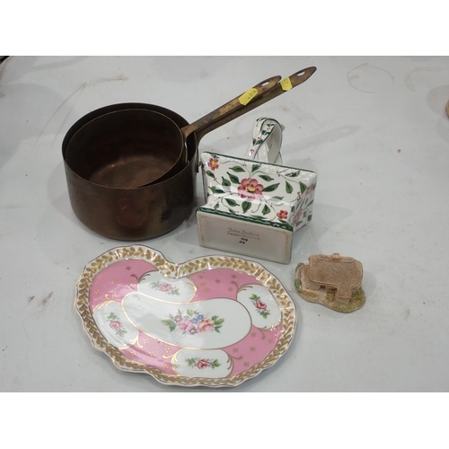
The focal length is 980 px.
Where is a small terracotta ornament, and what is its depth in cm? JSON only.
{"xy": [331, 282], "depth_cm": 106.9}
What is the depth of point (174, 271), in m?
1.11
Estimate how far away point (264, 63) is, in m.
1.41
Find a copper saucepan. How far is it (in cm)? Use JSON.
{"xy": [130, 162], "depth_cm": 122.9}
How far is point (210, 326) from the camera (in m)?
1.07
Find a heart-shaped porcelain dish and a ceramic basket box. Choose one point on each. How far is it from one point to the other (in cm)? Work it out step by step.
Heart-shaped porcelain dish: pixel (186, 315), depth ≈ 107.8 cm
Ceramic basket box: pixel (253, 206), depth ≈ 109.7 cm
Gap across the image ≈ 14.2 cm
Depth gap = 109.7 - 107.8 = 1.9 cm
Total distance = √(gap across the image² + depth gap²) = √(14.2² + 1.9²) = 14.3 cm
